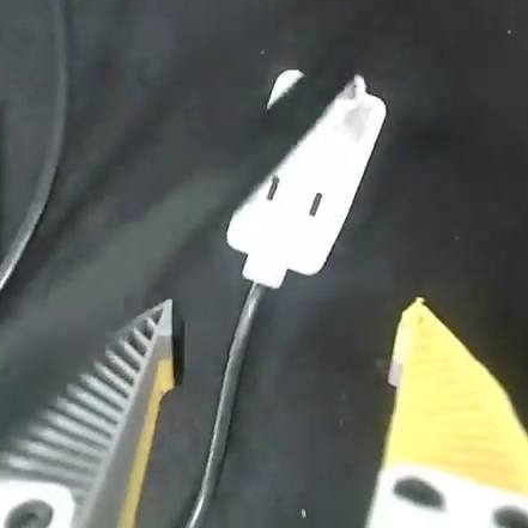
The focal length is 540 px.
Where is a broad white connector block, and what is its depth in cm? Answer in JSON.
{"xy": [287, 225], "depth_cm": 16.4}
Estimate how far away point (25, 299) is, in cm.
17.6
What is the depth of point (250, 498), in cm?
17.3
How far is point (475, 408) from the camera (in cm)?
8.7
